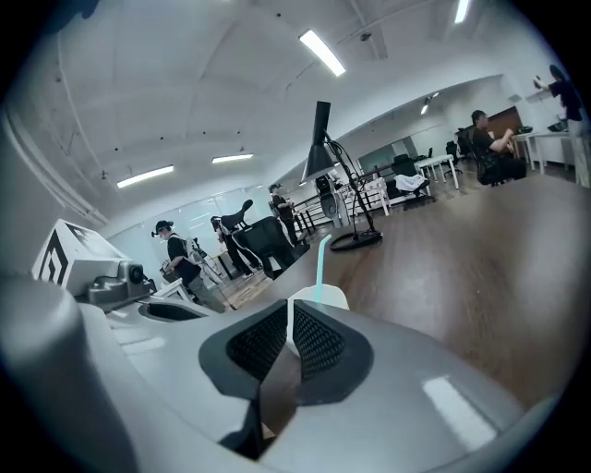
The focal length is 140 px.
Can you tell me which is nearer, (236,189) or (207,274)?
(207,274)

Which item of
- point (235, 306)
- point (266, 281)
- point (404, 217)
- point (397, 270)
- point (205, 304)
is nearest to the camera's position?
point (397, 270)

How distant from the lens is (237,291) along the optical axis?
8.046 ft

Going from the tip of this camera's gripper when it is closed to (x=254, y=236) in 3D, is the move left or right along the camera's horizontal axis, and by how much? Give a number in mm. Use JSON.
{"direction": "left", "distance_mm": 353}

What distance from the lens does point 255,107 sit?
9.082 ft

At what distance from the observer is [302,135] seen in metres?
3.58

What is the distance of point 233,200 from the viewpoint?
4.29 m

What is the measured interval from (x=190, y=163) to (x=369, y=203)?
5.22m

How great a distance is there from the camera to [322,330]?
0.07 m

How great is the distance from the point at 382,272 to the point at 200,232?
428.4 cm

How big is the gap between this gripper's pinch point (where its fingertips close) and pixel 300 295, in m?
0.12

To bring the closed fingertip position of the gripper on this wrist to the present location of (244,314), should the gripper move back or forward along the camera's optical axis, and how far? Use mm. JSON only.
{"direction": "back", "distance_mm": 31}

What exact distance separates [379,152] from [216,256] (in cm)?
548.9

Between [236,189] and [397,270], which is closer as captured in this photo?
[397,270]

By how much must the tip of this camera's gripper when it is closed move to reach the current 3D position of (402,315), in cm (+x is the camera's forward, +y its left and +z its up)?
(6.0, -17.5, -7.4)

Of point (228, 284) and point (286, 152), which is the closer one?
point (228, 284)

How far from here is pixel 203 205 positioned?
144.76 inches

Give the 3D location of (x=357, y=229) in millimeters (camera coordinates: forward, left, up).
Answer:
(616, -296, 18)

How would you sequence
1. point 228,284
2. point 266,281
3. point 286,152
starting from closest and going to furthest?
point 266,281
point 228,284
point 286,152

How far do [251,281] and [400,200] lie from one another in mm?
3795

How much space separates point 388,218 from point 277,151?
4745mm

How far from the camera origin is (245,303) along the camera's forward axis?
191.6 centimetres

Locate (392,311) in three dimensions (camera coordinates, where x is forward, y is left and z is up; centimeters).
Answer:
(18.2, -16.1, -12.7)

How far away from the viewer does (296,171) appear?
15.167 ft

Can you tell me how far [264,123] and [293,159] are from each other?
1424 mm

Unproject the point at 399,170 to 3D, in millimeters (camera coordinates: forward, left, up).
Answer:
(2313, -2146, 1287)

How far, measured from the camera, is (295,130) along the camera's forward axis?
11.811 ft
